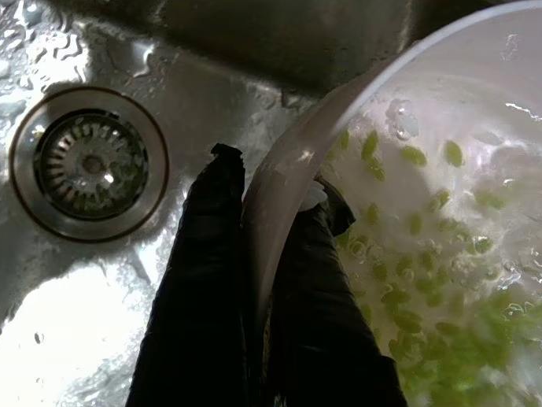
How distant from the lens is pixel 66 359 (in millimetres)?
396

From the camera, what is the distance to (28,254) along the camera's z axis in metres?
0.380

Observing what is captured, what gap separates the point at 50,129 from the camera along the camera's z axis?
387 millimetres

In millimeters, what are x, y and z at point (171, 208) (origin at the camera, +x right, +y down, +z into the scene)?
(-83, 4, 420)

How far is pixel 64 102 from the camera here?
0.391 metres

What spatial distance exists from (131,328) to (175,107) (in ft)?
0.608

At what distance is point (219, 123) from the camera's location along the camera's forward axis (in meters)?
0.436

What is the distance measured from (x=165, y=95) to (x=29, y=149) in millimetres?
117

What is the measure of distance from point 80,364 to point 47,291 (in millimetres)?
67

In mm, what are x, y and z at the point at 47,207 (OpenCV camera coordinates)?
(-175, 3, 388)

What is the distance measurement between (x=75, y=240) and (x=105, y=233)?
24 mm

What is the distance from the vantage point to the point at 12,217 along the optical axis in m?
0.376

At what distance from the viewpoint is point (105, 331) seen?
404 millimetres

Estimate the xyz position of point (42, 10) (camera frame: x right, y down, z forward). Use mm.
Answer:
(-175, -148, 378)

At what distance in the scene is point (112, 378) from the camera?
41.1 cm

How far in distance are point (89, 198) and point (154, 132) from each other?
76 mm

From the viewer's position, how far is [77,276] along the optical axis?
0.394 meters

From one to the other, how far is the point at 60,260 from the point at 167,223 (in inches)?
3.53
